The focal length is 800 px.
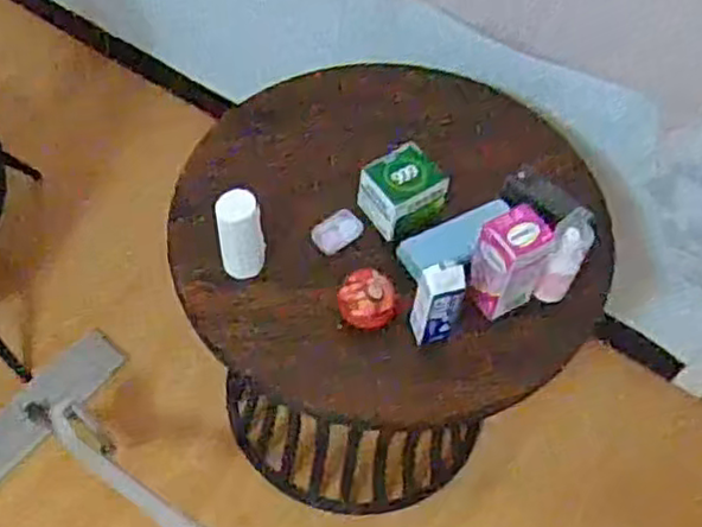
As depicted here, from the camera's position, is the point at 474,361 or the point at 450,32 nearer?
the point at 474,361

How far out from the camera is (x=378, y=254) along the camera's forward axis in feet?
3.663

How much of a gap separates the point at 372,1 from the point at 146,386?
2.871ft

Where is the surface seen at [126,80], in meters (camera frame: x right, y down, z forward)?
(-0.564, -0.461, 1.969)

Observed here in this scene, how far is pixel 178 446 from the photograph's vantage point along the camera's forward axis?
5.191 ft

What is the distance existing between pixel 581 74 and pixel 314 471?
805 millimetres

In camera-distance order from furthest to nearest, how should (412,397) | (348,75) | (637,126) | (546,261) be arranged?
(637,126), (412,397), (348,75), (546,261)

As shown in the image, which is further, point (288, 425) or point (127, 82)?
point (127, 82)

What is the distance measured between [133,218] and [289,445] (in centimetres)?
61.7

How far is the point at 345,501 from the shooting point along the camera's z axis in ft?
4.626

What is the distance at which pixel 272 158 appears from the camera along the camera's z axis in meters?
1.158

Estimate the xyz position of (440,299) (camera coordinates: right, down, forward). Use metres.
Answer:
(0.099, 0.042, 0.934)

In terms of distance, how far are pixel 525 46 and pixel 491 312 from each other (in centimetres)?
64.5

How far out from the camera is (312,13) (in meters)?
1.682

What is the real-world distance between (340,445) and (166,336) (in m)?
0.460

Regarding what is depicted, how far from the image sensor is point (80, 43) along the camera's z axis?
78.93 inches

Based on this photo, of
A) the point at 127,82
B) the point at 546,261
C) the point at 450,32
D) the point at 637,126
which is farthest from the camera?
the point at 127,82

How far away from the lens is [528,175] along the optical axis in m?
1.176

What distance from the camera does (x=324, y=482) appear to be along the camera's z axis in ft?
4.591

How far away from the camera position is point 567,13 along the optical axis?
1376 mm

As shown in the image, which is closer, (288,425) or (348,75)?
(348,75)

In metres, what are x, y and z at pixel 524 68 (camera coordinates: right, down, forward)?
(0.298, -0.341, 1.486)

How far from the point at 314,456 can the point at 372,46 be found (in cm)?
80.7
